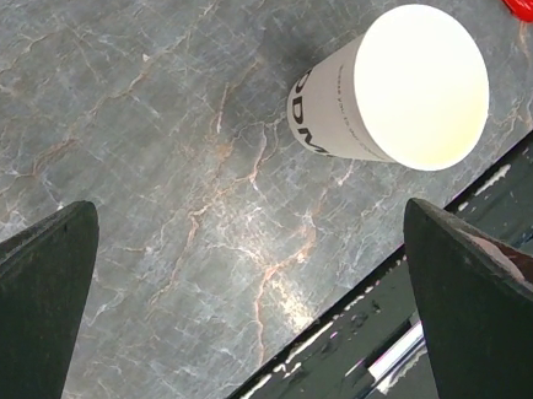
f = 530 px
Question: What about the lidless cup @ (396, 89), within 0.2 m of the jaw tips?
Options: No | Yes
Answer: Yes

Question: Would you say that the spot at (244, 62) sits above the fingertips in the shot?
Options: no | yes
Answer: yes

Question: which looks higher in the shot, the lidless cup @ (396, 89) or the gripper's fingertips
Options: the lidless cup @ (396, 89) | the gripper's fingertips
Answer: the lidless cup @ (396, 89)

